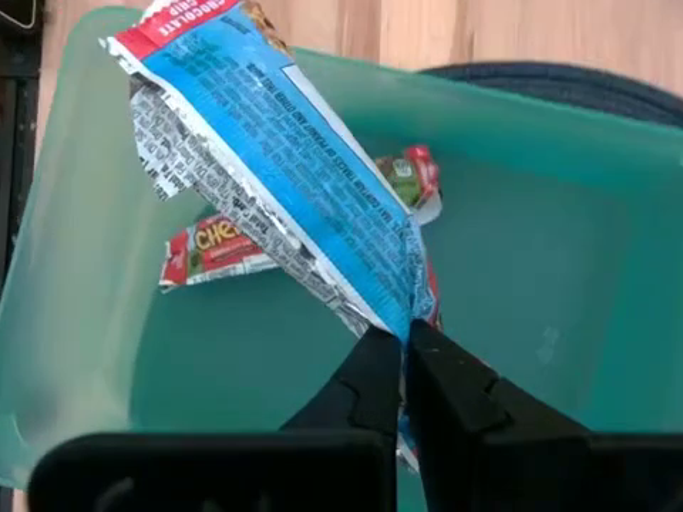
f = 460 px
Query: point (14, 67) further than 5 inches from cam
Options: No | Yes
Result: Yes
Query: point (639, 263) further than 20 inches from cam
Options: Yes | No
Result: No
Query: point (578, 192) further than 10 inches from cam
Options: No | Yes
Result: No
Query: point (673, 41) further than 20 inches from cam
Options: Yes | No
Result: No
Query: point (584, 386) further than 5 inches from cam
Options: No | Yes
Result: Yes
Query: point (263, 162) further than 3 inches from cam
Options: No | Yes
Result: Yes
